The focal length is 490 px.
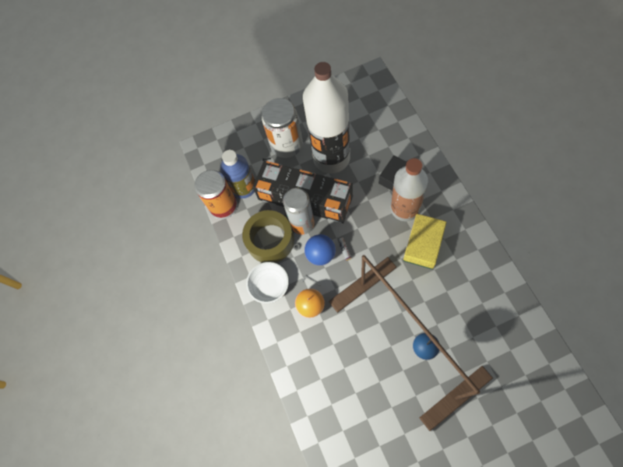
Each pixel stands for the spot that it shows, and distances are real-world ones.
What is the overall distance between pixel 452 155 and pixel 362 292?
45.63 inches

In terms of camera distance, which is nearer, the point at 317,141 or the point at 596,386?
the point at 317,141

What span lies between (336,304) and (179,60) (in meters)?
1.74

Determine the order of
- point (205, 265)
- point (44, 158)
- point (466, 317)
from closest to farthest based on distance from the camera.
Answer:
point (466, 317) < point (205, 265) < point (44, 158)

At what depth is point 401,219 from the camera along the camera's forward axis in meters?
1.08

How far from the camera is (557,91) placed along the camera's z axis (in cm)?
205.2

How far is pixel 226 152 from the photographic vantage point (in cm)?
102.7

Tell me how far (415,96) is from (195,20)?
45.22 inches

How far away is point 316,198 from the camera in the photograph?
3.444 feet

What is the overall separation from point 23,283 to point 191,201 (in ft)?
2.41

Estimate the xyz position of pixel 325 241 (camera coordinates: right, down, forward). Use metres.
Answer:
(0.028, 0.017, 1.016)

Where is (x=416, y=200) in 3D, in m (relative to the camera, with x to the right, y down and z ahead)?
(0.212, -0.067, 0.988)

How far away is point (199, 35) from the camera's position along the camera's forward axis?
234.7 cm

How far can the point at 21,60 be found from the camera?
7.848 ft

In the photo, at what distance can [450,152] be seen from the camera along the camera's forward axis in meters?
1.99

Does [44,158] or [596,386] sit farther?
[44,158]

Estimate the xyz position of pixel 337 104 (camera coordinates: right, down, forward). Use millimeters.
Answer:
(49, -244, 923)

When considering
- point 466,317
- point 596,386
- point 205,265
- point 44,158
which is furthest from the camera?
point 44,158

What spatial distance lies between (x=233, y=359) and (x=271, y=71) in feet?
4.23

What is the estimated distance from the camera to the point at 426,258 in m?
1.01

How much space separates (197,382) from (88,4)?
2001mm

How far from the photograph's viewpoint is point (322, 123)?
95.7cm

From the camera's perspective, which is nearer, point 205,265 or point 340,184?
point 340,184
